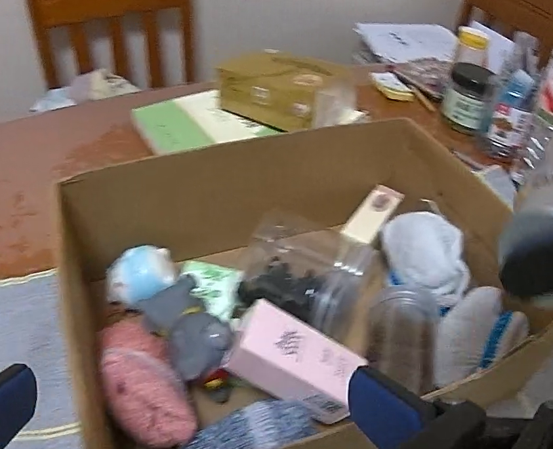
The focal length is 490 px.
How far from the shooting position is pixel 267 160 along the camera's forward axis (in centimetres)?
36.9

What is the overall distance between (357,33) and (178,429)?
1.19 m

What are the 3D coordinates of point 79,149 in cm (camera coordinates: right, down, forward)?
(-22.6, -9.0, 53.3)

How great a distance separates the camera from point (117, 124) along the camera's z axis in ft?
1.89

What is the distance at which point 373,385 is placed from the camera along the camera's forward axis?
126mm

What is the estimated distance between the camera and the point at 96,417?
0.20m

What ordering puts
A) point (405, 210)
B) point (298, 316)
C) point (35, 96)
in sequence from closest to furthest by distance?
point (298, 316) < point (405, 210) < point (35, 96)

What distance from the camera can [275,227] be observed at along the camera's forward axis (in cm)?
39.8

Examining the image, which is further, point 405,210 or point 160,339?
point 405,210

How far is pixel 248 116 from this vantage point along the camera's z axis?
54.5 cm

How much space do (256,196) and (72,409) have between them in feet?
0.69

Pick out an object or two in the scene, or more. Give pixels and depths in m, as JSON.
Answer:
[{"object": "grey plush toy", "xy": [192, 331], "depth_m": 0.278}, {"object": "blue speckled sock", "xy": [248, 433], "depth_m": 0.250}, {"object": "pink knitted pouch", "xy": [143, 394], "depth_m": 0.247}, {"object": "pink carton", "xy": [294, 358], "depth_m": 0.272}]

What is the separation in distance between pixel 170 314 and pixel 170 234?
0.309 ft

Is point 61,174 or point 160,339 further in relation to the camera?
point 61,174

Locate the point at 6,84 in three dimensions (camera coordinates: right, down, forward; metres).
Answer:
(-0.646, -0.356, 1.033)

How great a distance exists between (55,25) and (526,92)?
3.091ft

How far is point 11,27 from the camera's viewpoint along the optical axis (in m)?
0.96

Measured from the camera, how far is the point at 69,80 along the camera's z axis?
105.0cm
